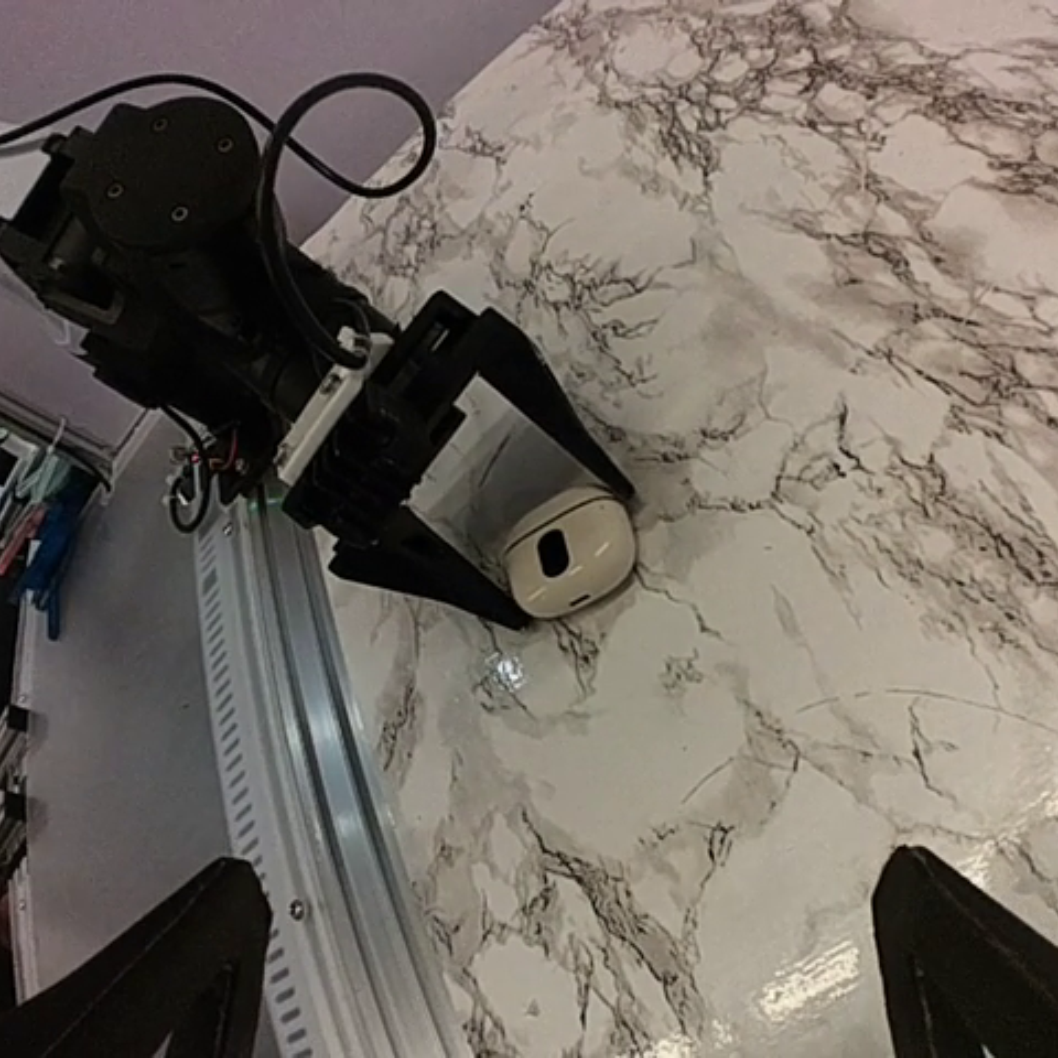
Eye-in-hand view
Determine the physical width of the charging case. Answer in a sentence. The span of the charging case from edge to edge is 5.1 centimeters.
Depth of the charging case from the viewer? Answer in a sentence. Seen from the camera, the charging case lies at a depth of 28.1 centimeters.
